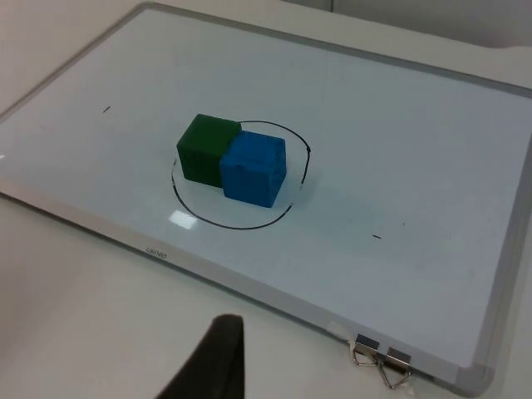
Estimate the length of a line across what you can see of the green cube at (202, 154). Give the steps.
True span ≈ 6.7 cm
Opposite edges: (194, 180), (215, 117)
Span in pixels = √((215 - 194)² + (180 - 117)²) = 66 px
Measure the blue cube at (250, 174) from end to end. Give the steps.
True span ≈ 6.7 cm
Opposite edges: (244, 201), (261, 135)
Span in pixels = √((261 - 244)² + (201 - 135)²) = 68 px
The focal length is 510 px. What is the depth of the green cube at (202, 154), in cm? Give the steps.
Depth = focal length × true span / span in pixels = 510 × 6.7 / 66 = 51.8 cm
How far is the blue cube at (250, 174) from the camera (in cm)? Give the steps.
Depth = focal length × true span / span in pixels = 510 × 6.7 / 68 = 50.2 cm
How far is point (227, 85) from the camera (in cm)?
63.3
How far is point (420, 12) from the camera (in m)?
0.735
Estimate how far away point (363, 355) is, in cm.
39.8
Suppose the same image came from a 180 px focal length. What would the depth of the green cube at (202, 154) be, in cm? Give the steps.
Depth = focal length × true span / span in pixels = 180 × 6.7 / 66 = 18.3 cm
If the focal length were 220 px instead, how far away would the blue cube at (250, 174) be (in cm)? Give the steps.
Depth = focal length × true span / span in pixels = 220 × 6.7 / 68 = 21.7 cm
